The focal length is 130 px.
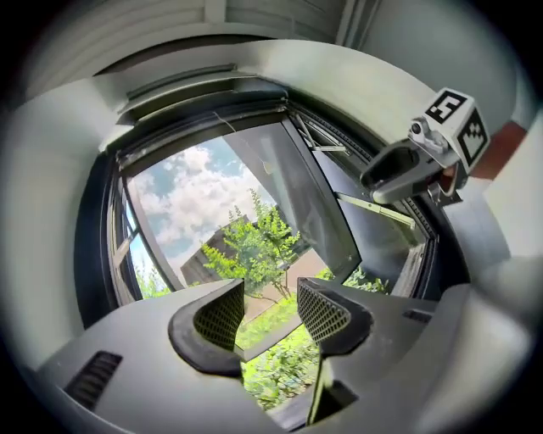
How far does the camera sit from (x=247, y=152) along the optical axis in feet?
1.498

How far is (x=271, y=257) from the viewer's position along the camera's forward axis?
16.72 inches

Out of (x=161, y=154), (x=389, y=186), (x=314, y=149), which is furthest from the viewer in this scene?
(x=314, y=149)

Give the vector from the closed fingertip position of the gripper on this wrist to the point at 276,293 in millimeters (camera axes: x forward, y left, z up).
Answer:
(307, -2, -221)

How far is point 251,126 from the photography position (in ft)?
1.515

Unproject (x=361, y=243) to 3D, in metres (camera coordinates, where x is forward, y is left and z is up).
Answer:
(0.575, -0.450, -0.139)

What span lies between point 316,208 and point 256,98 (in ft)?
1.620

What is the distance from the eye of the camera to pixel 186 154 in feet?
1.247

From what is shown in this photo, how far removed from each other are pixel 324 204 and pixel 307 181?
12.2cm

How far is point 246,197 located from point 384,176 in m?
0.379

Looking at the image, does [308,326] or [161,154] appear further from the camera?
[161,154]

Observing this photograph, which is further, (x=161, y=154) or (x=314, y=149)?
(x=314, y=149)

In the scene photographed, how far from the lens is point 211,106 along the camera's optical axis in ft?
1.069

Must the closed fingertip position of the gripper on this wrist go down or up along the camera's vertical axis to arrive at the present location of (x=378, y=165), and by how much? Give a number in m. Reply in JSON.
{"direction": "up", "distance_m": 0.135}

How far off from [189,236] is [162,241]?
0.292ft

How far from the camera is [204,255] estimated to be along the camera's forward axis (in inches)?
14.08

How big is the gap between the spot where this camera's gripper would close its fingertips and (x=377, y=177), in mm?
213

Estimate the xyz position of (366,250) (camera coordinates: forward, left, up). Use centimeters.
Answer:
(57.5, -48.1, -17.7)

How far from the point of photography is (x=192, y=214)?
1.195 feet

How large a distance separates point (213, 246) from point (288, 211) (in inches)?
11.20

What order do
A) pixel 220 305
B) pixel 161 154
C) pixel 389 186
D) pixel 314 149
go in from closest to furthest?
pixel 220 305 → pixel 389 186 → pixel 161 154 → pixel 314 149

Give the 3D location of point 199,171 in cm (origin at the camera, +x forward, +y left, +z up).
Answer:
(39.1, 24.9, 15.2)

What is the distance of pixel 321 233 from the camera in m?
0.505

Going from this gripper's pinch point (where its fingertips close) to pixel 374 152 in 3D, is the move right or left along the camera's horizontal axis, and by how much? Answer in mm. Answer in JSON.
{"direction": "right", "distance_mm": 306}

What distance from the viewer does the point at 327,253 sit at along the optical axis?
0.507 metres

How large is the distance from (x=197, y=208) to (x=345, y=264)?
2.117ft

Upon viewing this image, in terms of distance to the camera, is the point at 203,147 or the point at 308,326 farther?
the point at 203,147
